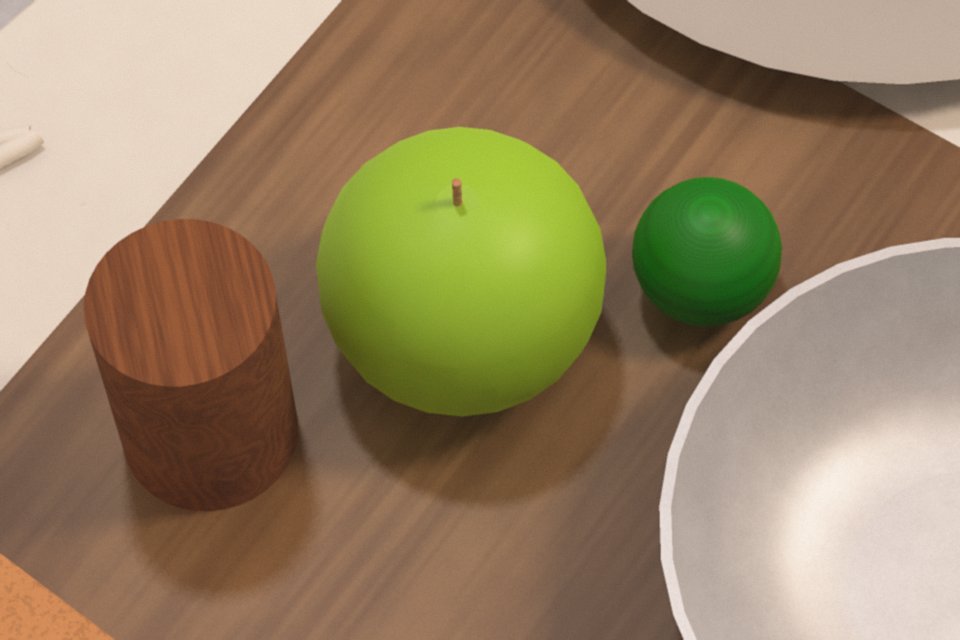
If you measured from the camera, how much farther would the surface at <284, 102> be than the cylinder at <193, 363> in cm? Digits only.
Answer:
12.9
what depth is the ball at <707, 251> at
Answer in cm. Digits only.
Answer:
77.2
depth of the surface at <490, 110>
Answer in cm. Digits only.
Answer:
84.4
